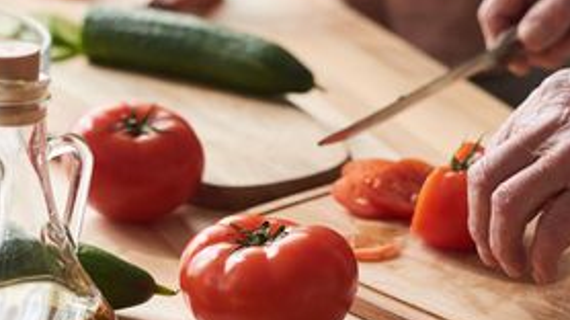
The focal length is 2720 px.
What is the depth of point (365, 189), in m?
1.529
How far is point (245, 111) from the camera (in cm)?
170.3
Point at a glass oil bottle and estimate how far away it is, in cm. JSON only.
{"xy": [23, 259], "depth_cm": 130.8}
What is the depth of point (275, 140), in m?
1.652
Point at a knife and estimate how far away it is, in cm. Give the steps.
Location: (435, 85)
Opposite edges: (316, 144), (519, 42)
Apparent size = √((519 − 316)² + (144 − 42)²) = 227 px
True size ≈ 14.0 cm
Distance = focal length × true size ÷ apparent size = 2720 × 14.0 ÷ 227 = 167.8 cm
